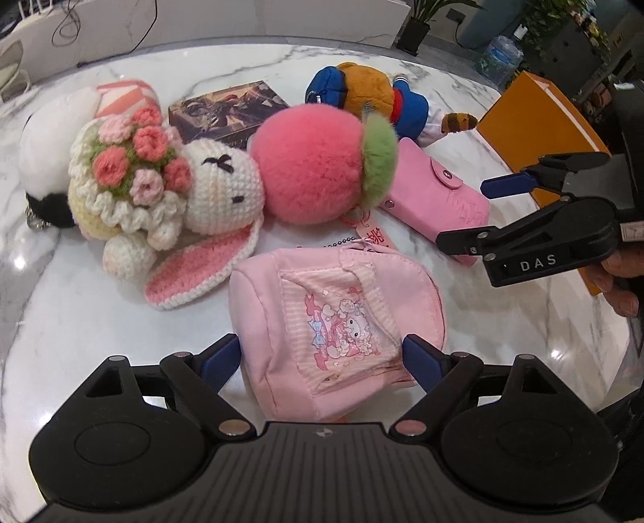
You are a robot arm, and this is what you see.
Now find how far the crocheted white bunny at x=169, y=193 is from the dark illustrated box at x=230, y=109. Answer in cm. Return JSON.

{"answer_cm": 11.7}

Before I do anything, I need to know how wide the pink zip pouch at x=334, y=318 is. Answer in cm. Return JSON.

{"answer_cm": 8.0}

How far back from the lens is the crocheted white bunny at x=169, y=193? Answer in cm. Return JSON.

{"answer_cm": 12.0}

From this vantage point, how far off is the dark illustrated box at x=230, y=109? Answer in cm. Return JSON.

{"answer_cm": 19.8}

